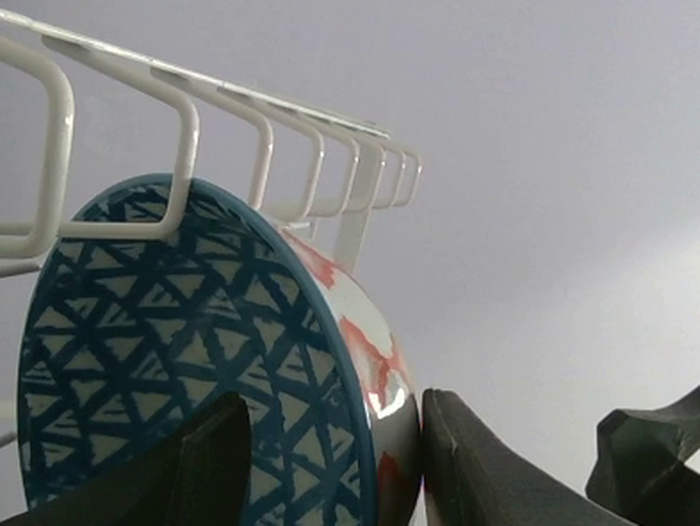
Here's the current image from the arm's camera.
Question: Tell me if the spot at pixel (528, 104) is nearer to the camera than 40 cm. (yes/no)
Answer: No.

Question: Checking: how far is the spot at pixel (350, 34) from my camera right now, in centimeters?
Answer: 57.9 cm.

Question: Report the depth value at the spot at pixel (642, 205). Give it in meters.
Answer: 0.715 m.

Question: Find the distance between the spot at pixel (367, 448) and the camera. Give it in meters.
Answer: 0.118 m.

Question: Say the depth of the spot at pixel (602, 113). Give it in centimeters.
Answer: 68.0 cm.

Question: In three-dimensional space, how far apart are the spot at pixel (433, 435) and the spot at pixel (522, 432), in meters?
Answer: 0.633 m.

